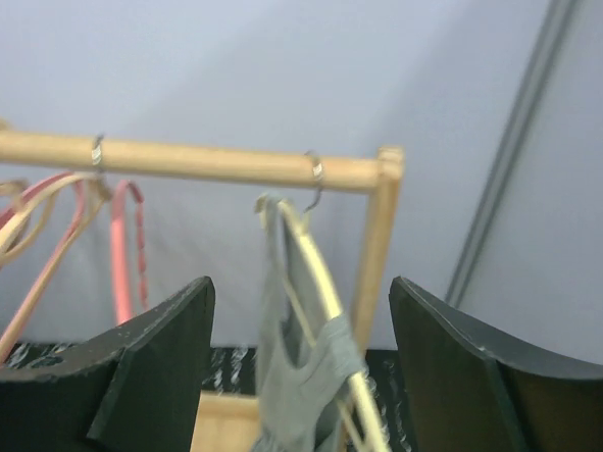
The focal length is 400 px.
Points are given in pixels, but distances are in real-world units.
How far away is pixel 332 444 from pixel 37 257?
62.2cm

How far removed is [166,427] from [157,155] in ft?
0.852

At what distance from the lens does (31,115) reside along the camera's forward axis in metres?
0.576

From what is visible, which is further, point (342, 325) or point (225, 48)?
point (225, 48)

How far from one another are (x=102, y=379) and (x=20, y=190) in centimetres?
41.6

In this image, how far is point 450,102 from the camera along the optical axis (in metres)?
0.580

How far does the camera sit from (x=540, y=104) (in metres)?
0.551

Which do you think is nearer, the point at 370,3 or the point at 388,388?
the point at 370,3

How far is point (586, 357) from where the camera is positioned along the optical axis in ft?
1.486

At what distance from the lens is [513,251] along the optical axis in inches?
23.57

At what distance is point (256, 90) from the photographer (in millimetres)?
566

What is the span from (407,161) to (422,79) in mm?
127

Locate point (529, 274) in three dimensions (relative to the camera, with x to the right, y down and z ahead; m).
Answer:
(0.322, 0.069, 0.559)

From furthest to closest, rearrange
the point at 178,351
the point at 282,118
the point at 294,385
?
1. the point at 282,118
2. the point at 294,385
3. the point at 178,351

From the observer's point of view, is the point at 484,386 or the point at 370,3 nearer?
the point at 484,386

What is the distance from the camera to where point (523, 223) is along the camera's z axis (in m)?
0.576

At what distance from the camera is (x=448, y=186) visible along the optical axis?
65.5cm

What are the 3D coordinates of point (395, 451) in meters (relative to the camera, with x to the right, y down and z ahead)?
(0.166, 0.399, 0.693)

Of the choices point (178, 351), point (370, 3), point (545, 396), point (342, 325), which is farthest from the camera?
point (370, 3)

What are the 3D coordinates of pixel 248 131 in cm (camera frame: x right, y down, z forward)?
(-7.9, -14.1, 59.8)

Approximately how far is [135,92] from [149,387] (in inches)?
22.22

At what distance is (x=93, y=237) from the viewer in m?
0.694

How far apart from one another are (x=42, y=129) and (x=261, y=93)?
330 millimetres
